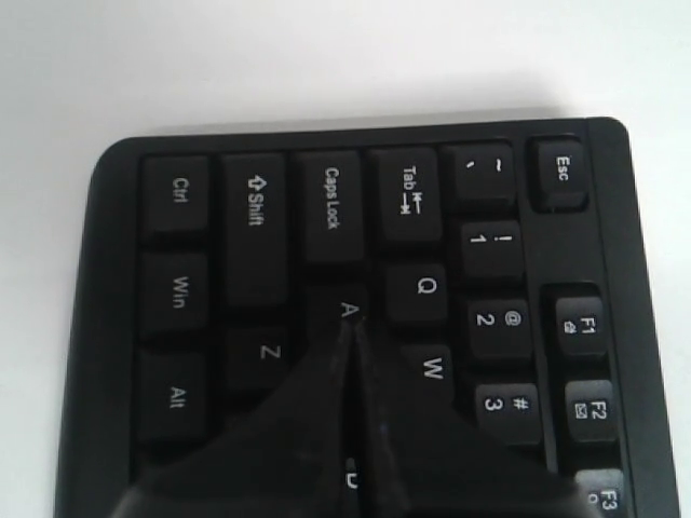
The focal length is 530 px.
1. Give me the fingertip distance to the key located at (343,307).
Close to 0.7 in.
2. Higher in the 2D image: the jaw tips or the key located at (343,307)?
The key located at (343,307) is higher in the 2D image.
